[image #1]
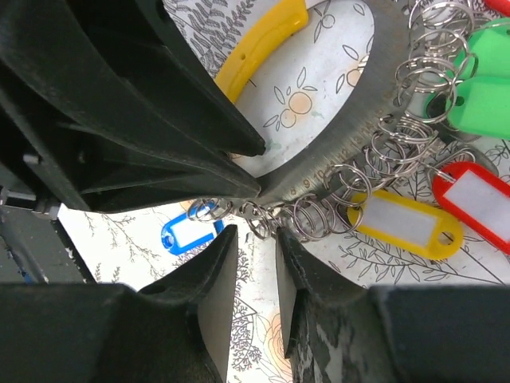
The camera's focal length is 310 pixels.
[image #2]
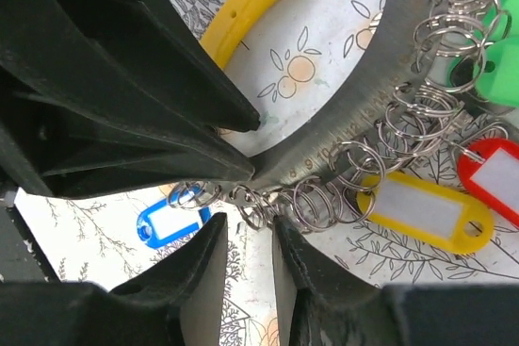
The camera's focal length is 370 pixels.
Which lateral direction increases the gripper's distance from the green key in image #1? Left
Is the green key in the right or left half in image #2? Right
